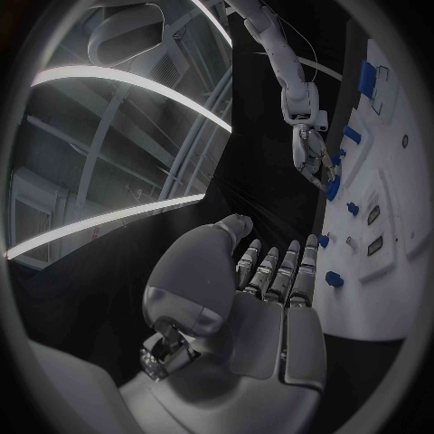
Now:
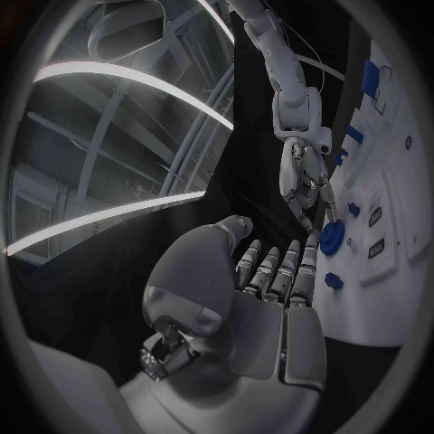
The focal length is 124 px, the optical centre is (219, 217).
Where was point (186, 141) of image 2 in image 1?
[185, 144]
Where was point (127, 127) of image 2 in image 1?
[127, 131]
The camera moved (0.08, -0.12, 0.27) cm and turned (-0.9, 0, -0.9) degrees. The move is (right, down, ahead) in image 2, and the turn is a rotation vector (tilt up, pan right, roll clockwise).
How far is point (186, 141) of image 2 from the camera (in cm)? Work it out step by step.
Match in image 1: (185, 144)
Lens distortion: too large to triangulate
Estimated depth ~ 228.3 cm
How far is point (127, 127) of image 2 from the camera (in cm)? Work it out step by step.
Match in image 1: (127, 131)
Lens distortion: too large to triangulate
Estimated depth ~ 143.8 cm
